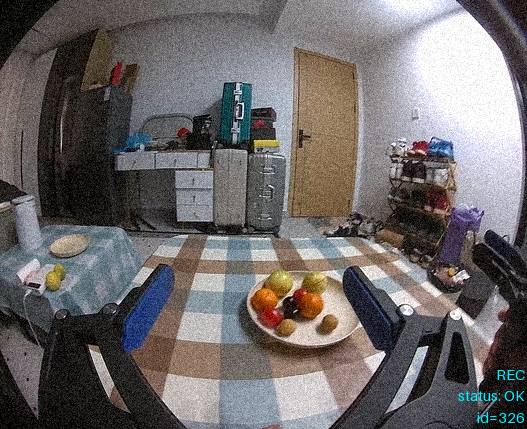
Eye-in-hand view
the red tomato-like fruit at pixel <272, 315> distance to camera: 0.28 meters
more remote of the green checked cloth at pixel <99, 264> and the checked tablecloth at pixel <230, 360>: the green checked cloth
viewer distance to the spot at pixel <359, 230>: 2.07 meters
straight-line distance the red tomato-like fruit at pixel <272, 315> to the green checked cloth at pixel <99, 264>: 0.67 meters
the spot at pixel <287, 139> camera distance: 2.35 meters
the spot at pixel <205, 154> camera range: 1.77 meters
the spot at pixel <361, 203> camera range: 2.62 meters
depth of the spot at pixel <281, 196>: 1.93 meters
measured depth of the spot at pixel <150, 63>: 1.78 meters
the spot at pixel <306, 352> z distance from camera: 0.23 meters
